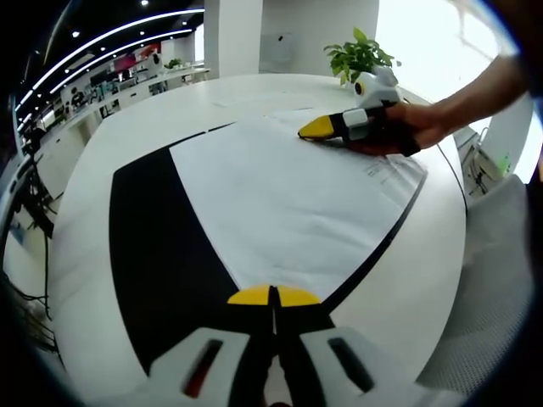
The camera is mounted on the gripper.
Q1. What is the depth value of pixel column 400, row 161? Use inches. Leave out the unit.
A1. 9.7

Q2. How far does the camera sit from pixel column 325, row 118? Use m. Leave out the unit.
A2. 0.214

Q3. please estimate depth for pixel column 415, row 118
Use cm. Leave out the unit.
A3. 17.0

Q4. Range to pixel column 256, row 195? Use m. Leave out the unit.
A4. 0.182

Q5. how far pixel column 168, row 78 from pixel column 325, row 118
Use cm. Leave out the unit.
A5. 232.7

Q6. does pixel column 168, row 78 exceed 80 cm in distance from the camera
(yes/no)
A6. yes

